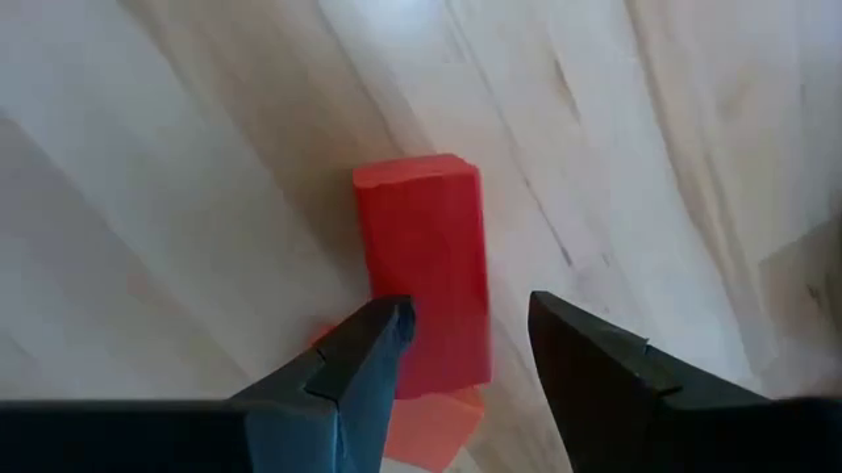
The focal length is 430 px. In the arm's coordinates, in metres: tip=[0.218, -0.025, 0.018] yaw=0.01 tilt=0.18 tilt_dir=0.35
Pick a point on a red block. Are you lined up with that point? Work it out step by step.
Red block: pixel (419, 204)
Where the gripper would land: (468, 313)
Gap right in the image ≈ -0.013 m
Gap up in the image ≈ 0.028 m
Image right, in the arm's axes = (cos(yaw), sin(yaw)) = (cos(0.01), sin(0.01)) = (1.000, 0.010)
Image up, in the arm's axes = (-sin(yaw), cos(yaw)) = (-0.010, 1.000)
Move = gap right × image right + gap up × image up = -0.013 × (1.000, 0.010) + 0.028 × (-0.010, 1.000) = (-0.013, 0.028) m
New position = tip + move = (0.218, -0.025) + (-0.013, 0.028) = (0.205, 0.003) m
Length of the move = √((-0.013)² + 0.028²) = 0.031 m
Lined up (within 0.02 m)? 0.031 ≥ 0.02, so no
